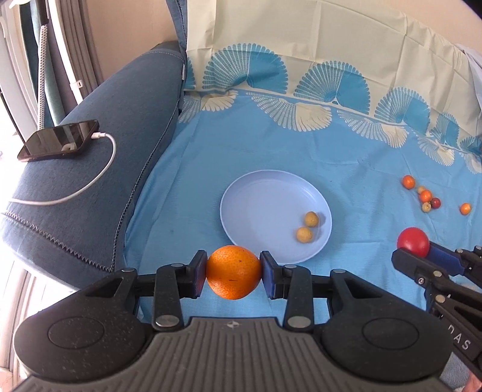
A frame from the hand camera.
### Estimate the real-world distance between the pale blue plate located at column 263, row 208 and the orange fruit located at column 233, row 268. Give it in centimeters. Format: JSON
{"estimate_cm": 27.5}

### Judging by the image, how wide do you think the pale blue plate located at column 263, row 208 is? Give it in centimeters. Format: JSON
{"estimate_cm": 19.2}

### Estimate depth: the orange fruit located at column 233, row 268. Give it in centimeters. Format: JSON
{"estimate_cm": 12.2}

